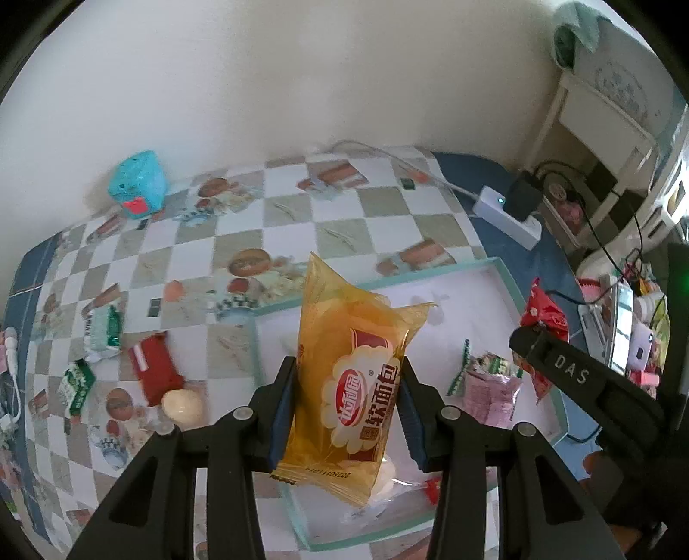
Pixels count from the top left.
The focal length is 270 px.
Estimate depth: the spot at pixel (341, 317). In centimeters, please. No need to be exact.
10 cm
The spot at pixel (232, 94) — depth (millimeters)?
278 mm
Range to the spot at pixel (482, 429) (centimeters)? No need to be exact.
7 cm
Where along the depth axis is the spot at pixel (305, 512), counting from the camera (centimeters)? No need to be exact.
18 cm
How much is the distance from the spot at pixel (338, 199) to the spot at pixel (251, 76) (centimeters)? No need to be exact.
23 cm
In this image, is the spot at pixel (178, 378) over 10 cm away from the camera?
Yes
